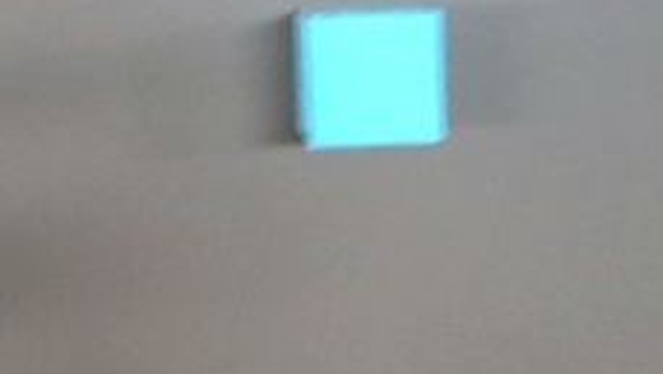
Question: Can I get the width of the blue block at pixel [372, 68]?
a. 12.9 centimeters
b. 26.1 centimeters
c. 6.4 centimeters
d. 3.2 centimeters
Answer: c

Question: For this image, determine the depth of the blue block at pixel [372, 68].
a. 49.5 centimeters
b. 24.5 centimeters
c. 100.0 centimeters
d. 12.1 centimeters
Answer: a

